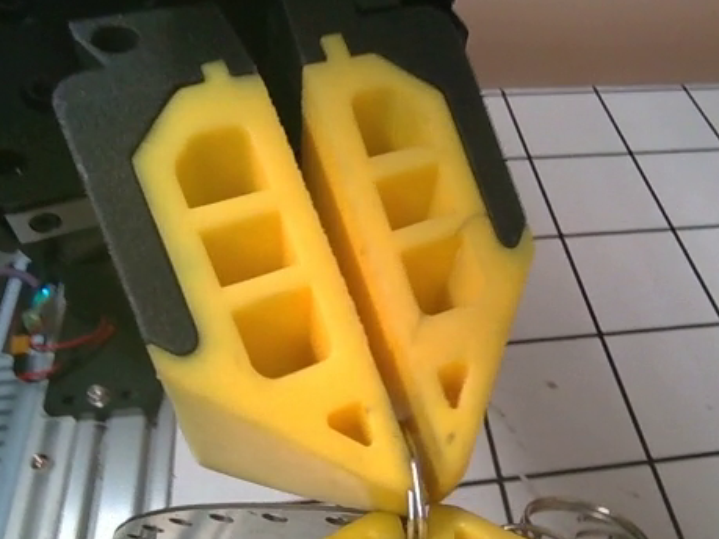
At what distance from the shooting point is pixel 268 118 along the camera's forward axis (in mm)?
86

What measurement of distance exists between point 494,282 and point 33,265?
0.475m

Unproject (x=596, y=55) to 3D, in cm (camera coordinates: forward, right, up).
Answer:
(69.7, 26.7, 24.0)

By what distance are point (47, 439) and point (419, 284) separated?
0.373 m

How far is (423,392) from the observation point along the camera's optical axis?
0.080 metres

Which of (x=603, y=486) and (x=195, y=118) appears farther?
(x=603, y=486)

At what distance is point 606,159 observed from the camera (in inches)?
22.51

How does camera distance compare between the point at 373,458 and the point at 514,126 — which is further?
the point at 514,126

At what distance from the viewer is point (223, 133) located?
85 millimetres

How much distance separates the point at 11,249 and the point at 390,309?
0.092 m

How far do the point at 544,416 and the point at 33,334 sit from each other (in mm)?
347

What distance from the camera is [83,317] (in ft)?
1.407

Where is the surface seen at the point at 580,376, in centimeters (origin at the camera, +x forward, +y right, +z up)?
(41.7, 15.4, -7.5)

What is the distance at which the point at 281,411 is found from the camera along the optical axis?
0.247ft

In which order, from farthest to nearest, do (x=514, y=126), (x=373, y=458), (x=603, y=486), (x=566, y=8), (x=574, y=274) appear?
(x=566, y=8), (x=514, y=126), (x=574, y=274), (x=603, y=486), (x=373, y=458)

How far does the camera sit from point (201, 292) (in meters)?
0.077

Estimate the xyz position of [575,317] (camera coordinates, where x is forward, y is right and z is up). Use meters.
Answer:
(0.451, 0.161, -0.036)

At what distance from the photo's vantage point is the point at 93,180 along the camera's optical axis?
0.079 meters

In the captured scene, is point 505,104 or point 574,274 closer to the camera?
point 574,274

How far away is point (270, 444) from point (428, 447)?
21 mm

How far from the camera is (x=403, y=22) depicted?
9.6cm

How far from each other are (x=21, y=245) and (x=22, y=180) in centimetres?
2.4

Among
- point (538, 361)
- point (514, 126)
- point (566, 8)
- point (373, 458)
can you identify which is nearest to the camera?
point (373, 458)
